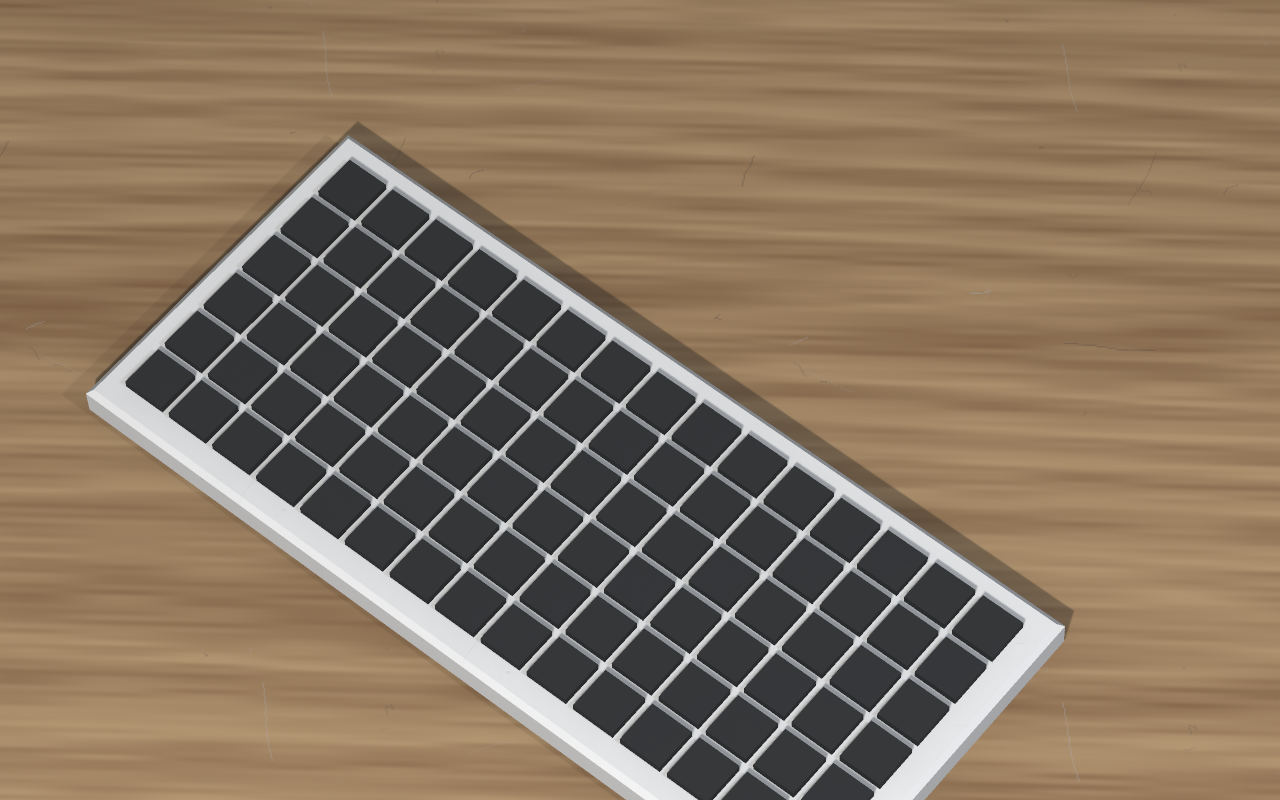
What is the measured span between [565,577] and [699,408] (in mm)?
75

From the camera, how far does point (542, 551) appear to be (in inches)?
63.44

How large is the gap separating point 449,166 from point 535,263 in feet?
0.19

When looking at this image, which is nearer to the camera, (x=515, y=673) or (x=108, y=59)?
(x=515, y=673)

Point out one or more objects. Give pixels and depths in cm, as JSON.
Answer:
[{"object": "keyboard", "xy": [567, 509], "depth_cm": 161.6}]

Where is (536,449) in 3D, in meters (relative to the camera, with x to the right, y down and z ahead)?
(-0.033, 0.016, 1.627)

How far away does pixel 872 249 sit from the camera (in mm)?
1684

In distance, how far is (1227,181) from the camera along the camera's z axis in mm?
1694

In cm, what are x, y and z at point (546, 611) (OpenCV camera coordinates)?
(-3.0, 6.7, 159.7)

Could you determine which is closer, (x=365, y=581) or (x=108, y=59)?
(x=365, y=581)

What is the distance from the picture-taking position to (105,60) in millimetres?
1732

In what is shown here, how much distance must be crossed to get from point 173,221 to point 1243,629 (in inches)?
15.11

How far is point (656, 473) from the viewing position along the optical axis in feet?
5.32

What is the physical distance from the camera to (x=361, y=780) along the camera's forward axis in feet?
5.21

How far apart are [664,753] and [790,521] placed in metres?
0.09

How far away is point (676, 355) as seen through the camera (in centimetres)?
166.4

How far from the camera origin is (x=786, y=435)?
1.63 meters
